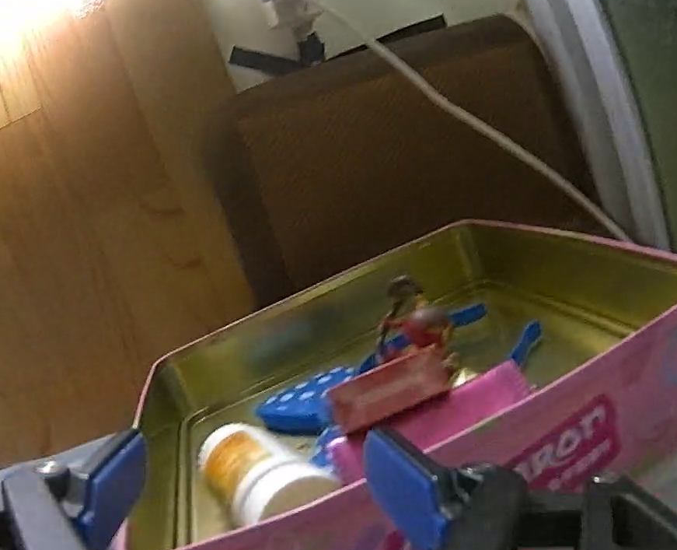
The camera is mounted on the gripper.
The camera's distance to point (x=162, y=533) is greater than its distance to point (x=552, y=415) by seven centimetres.
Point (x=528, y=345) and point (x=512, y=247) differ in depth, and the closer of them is point (x=528, y=345).
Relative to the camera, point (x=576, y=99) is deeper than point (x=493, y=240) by eight centimetres.
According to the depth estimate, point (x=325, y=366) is forty-nine centimetres from the camera.
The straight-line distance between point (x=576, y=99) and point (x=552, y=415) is forty-five centimetres.
